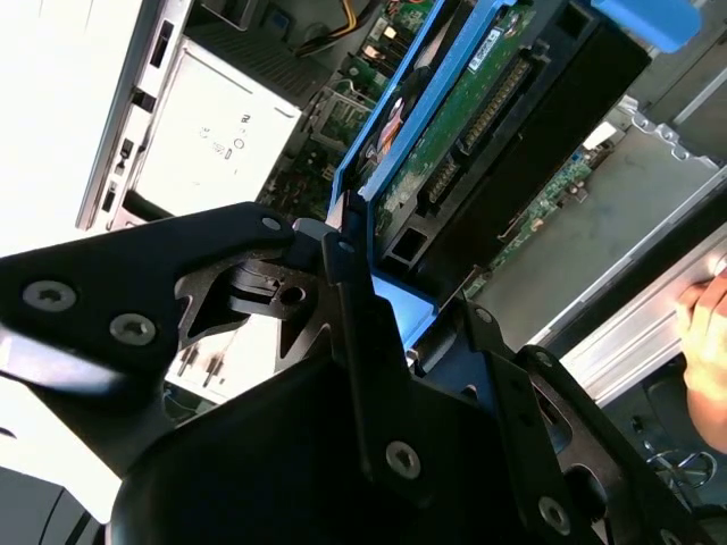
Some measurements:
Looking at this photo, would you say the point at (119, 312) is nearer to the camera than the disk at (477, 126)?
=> yes
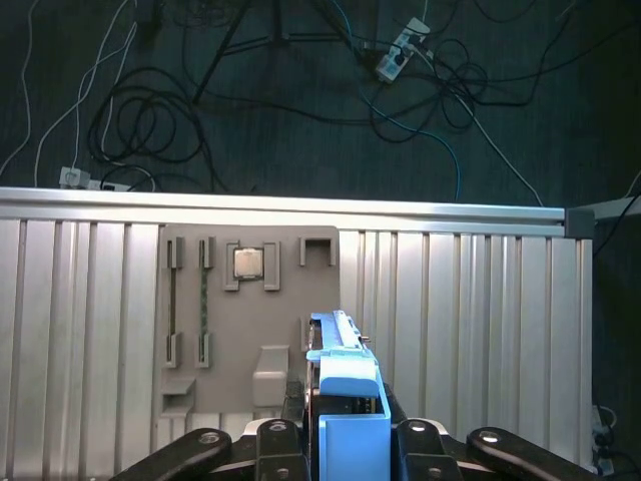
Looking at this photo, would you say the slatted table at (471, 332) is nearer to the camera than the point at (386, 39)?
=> yes
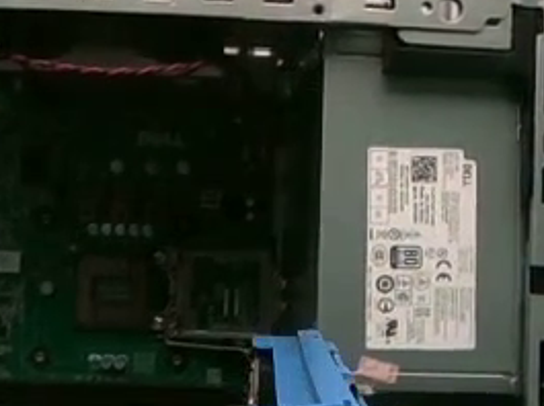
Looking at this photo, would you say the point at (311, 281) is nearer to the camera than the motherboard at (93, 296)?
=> yes
